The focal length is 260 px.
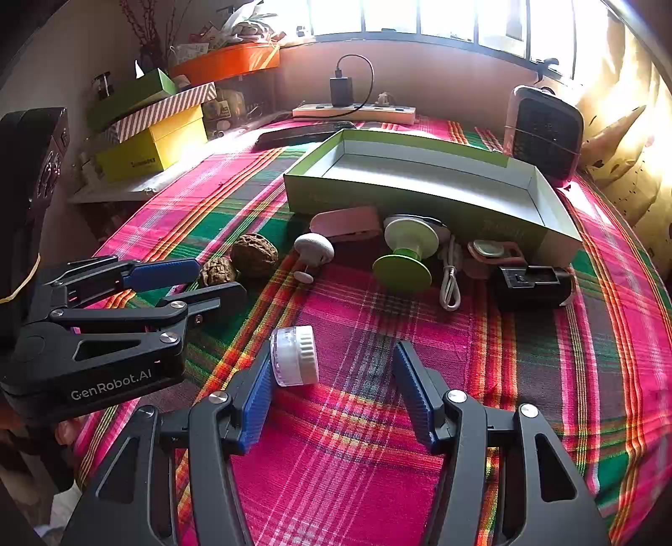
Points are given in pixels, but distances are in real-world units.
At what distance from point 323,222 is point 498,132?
569 millimetres

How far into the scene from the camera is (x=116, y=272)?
11.9 cm

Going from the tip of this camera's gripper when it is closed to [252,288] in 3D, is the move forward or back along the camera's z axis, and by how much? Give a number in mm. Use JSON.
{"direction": "forward", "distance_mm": 34}

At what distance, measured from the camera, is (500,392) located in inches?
4.08

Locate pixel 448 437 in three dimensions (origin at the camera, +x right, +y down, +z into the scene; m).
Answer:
(0.034, 0.046, 0.062)

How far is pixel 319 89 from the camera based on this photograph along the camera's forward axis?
55.3cm

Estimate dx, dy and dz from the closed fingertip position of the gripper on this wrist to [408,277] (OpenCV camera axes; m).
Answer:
(0.039, -0.039, 0.008)

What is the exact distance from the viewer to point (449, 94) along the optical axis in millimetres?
452

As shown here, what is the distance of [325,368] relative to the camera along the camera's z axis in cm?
12.4

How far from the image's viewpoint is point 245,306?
154 millimetres

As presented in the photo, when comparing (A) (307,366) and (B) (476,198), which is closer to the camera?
(A) (307,366)

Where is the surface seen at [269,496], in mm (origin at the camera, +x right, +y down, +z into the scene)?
(-28, 94, 82)

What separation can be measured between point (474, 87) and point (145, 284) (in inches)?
27.80

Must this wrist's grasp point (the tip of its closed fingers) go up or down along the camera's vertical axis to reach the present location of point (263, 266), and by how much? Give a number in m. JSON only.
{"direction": "up", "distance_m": 0.046}

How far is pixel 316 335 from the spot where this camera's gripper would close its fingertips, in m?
0.01

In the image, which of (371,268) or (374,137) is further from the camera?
(374,137)

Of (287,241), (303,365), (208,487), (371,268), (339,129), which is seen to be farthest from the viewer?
(339,129)

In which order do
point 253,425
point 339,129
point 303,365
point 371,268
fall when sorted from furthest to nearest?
point 339,129 > point 371,268 > point 303,365 > point 253,425

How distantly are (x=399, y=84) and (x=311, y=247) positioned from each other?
0.59 metres

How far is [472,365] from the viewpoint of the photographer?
0.12 meters

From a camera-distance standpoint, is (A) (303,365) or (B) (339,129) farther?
(B) (339,129)

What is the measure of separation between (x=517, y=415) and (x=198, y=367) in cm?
15.2

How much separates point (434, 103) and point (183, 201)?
58.3 cm

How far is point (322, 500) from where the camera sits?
3.18 inches

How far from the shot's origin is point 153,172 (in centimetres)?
37.6

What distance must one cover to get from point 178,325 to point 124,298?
13.1 cm

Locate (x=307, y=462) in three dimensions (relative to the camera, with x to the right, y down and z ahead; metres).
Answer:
(-0.012, 0.079, 0.093)
